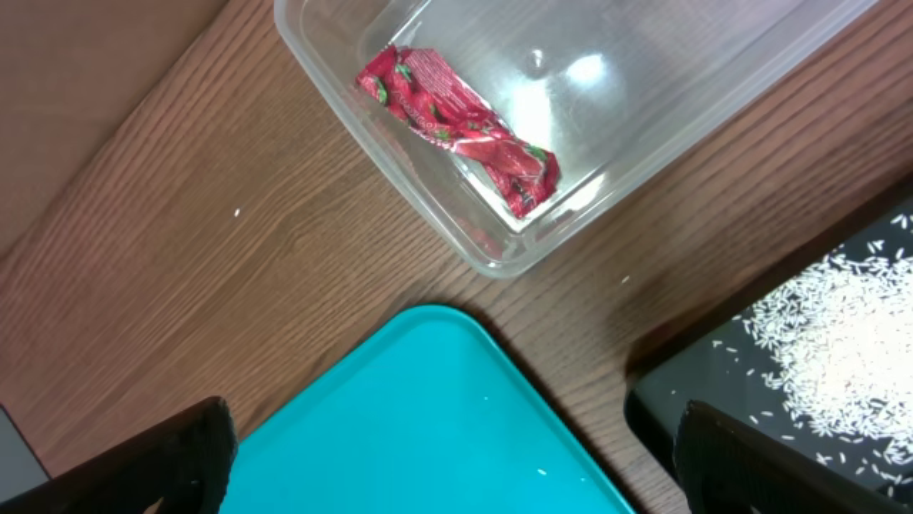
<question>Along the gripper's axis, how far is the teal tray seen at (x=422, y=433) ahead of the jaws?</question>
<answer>Approx. 19 cm.</answer>
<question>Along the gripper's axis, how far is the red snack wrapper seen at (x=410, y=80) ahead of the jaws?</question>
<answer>Approx. 22 cm.</answer>
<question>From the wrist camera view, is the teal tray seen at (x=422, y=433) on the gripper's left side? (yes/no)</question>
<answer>yes</answer>
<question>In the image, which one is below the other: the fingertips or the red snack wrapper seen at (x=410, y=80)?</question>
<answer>In the image, the fingertips are below the red snack wrapper seen at (x=410, y=80).</answer>
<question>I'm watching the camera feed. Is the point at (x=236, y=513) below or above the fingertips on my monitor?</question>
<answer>The point at (x=236, y=513) appears below the fingertips in the camera image.</answer>
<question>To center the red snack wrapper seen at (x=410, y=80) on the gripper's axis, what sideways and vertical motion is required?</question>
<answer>Move the gripper 3 cm left and 5 cm up.</answer>
